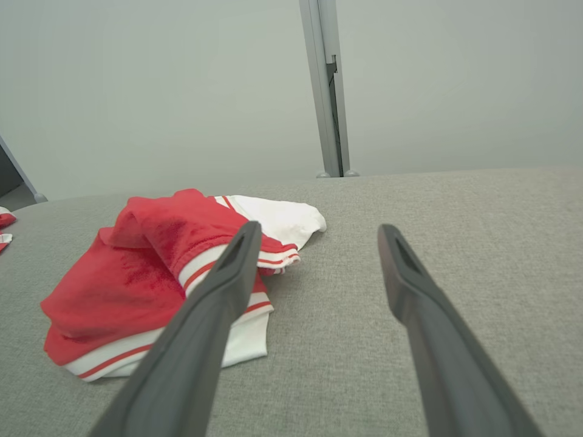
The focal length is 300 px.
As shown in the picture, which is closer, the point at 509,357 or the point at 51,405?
the point at 509,357

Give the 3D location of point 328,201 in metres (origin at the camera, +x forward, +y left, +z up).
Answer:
(0.359, -0.045, 0.022)

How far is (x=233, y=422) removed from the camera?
0.559 ft

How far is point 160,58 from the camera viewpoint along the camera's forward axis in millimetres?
676

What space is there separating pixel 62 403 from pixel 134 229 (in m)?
0.133

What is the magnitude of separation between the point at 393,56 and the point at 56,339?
63.6 cm

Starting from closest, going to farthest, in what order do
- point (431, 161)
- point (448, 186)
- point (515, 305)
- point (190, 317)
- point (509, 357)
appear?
point (190, 317)
point (509, 357)
point (515, 305)
point (448, 186)
point (431, 161)

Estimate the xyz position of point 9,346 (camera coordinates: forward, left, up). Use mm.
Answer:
(255, 232, -105)

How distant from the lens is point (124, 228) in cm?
18.0

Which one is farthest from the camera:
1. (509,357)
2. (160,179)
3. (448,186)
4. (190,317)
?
(160,179)

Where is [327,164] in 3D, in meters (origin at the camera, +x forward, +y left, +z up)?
(0.722, -0.087, 0.135)

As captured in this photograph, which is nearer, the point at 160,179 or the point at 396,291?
the point at 396,291

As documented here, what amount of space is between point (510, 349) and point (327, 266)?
0.462 feet

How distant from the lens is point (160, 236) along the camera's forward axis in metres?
0.179

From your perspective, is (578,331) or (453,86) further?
(453,86)

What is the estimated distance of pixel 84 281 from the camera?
190mm

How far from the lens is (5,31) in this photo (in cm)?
73.1

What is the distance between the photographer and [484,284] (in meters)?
0.207

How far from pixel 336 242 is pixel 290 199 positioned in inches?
4.65

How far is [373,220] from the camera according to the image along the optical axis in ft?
0.985

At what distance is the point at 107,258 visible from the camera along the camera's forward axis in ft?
0.629

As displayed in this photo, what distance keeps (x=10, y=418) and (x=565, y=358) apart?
354 mm

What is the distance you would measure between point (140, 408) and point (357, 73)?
648 millimetres
